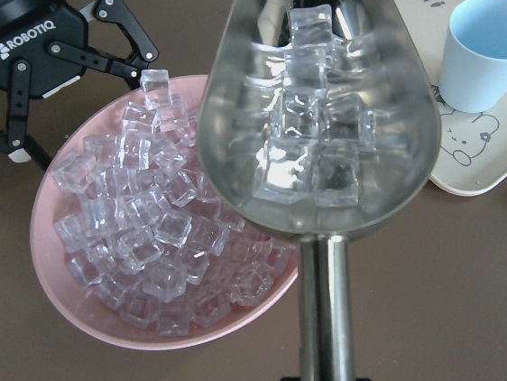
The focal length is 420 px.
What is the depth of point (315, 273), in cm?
10.7
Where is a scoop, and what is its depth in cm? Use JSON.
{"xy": [380, 71], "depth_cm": 17.0}
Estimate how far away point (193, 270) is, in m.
0.310
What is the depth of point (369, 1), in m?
0.185
